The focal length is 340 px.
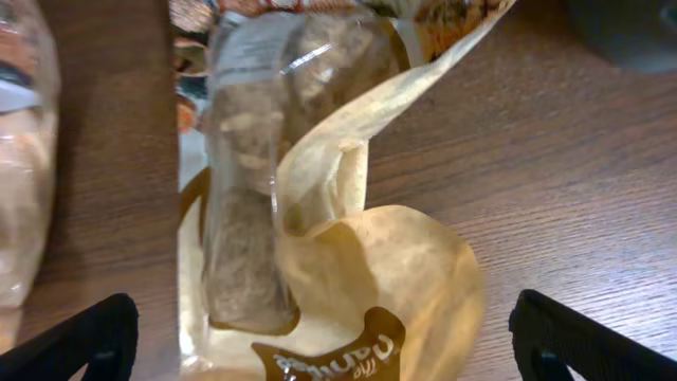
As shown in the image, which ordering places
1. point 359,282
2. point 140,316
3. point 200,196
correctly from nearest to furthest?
point 140,316
point 359,282
point 200,196

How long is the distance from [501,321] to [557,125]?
97 millimetres

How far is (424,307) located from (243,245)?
6.9cm

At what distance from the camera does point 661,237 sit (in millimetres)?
162

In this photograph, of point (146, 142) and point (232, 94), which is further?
point (146, 142)

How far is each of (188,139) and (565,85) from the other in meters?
0.179

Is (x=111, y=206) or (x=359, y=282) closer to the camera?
(x=359, y=282)

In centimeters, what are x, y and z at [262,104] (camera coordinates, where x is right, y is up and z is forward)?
(-2.5, 2.9, 11.4)

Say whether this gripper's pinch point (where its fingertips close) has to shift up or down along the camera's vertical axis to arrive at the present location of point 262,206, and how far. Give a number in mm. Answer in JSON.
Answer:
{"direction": "up", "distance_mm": 28}

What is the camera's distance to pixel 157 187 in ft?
0.539

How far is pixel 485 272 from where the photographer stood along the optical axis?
0.534ft

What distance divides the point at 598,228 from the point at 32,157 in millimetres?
256

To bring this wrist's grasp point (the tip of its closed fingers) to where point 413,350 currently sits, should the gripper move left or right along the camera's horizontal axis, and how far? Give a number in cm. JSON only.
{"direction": "right", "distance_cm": 2.3}

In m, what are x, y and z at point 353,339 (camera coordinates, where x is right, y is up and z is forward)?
(0.005, -0.048, 0.112)

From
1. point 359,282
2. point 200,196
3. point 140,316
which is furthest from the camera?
point 200,196

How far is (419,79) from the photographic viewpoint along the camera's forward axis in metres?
0.103

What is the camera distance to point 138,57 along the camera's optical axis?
0.164 metres

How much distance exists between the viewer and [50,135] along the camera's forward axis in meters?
0.145

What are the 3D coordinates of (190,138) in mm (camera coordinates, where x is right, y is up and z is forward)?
(-68, 24, 156)

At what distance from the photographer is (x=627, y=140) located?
0.162m

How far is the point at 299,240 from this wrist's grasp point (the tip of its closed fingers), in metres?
0.034

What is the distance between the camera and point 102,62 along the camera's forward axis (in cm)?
16.4

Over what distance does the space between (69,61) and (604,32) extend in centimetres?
24.5

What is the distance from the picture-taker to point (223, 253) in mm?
135

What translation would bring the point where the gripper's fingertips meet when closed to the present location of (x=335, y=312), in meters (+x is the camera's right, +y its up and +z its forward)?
(0.000, -0.007, 0.020)

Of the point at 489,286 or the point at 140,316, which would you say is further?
the point at 489,286
